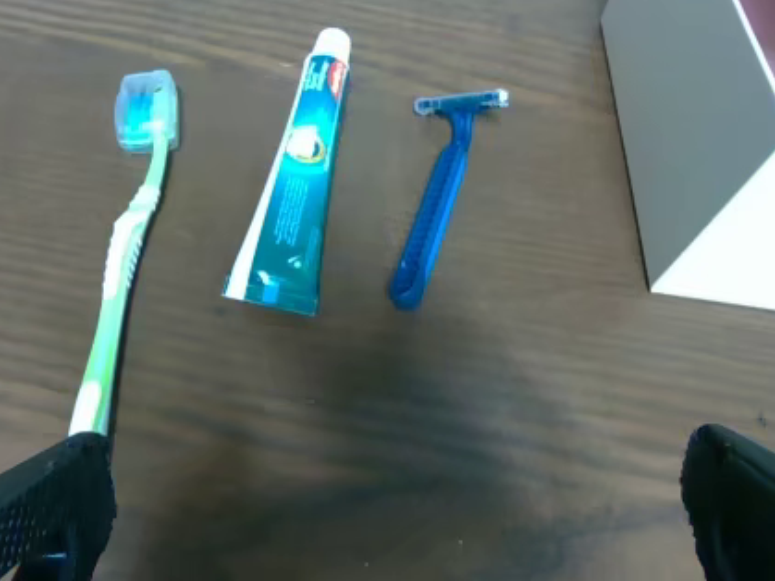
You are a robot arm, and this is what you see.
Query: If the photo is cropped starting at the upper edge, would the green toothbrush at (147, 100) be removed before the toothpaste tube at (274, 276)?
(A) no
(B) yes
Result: (B) yes
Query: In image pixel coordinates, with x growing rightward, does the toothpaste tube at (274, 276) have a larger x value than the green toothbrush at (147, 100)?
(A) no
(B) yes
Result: (B) yes
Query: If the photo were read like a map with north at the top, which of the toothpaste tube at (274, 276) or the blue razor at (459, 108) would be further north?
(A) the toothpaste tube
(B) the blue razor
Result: (B) the blue razor
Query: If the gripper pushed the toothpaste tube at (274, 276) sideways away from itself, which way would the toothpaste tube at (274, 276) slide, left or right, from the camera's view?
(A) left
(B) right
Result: (A) left
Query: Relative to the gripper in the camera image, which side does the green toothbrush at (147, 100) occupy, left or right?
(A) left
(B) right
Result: (A) left
